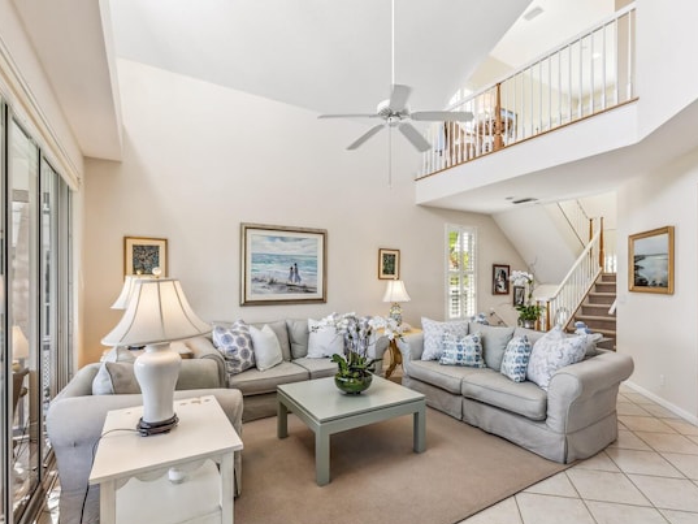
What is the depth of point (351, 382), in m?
2.832
